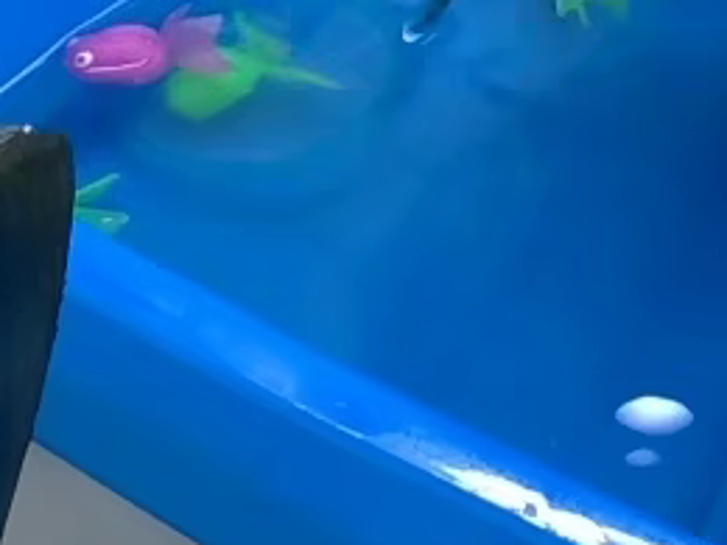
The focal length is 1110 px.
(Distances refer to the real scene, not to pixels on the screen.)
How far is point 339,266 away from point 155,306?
0.286ft

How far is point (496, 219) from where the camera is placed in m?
0.239

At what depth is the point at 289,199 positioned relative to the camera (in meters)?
0.237

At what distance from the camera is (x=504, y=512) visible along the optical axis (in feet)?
0.422

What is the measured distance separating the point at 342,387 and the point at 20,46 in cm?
14.3

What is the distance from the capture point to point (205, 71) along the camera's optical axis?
0.260 metres

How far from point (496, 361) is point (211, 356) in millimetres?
91

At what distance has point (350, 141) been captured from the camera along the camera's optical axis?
0.251m

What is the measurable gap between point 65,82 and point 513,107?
0.345 ft

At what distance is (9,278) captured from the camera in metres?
0.080

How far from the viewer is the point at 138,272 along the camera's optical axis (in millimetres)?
145

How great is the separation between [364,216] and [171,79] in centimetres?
6.0

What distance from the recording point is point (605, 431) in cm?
20.9

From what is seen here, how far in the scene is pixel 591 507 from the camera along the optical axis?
129mm

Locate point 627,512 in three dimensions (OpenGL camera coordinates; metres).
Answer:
(0.031, -0.028, -0.130)

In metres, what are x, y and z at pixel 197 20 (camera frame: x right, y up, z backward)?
(-0.042, 0.062, -0.271)

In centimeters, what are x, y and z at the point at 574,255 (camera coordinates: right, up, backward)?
(4.5, 0.4, -23.5)
